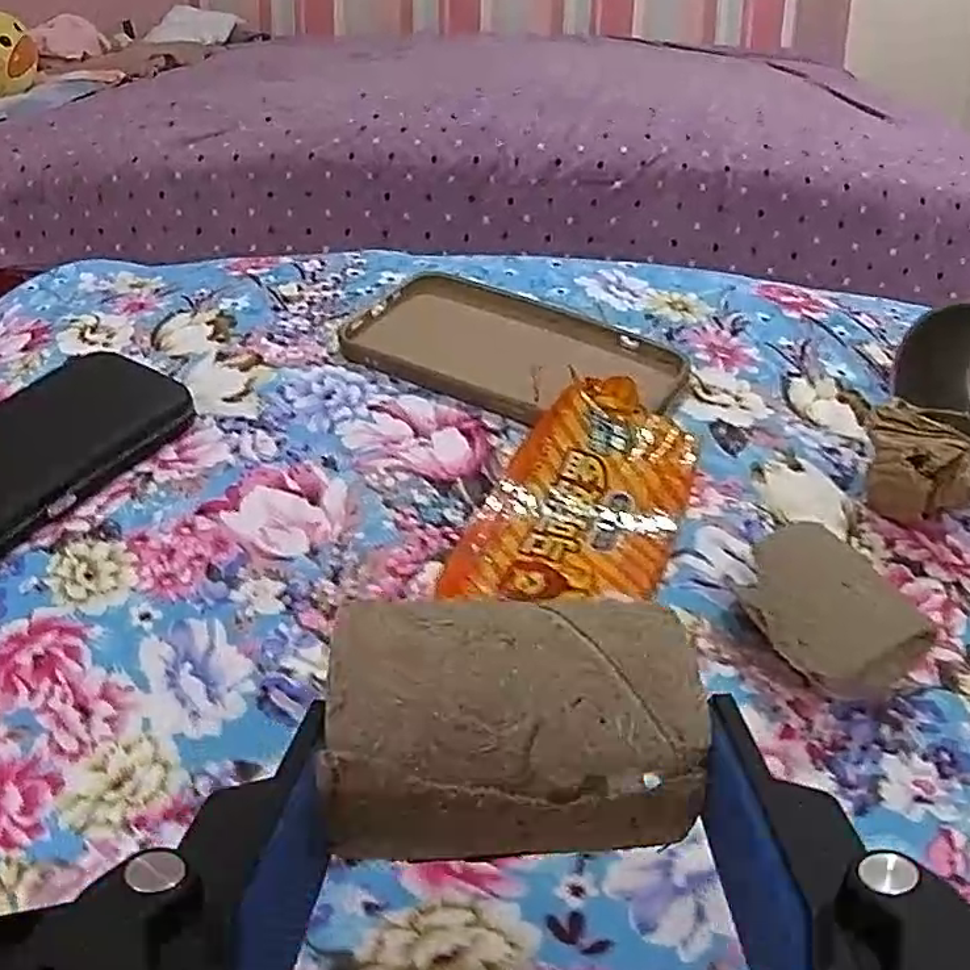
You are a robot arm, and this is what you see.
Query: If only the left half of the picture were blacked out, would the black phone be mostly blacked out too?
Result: yes
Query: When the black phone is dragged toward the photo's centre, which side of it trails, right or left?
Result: left
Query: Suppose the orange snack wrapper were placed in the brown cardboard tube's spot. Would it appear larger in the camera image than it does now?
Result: yes
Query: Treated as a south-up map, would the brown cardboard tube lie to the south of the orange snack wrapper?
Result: no
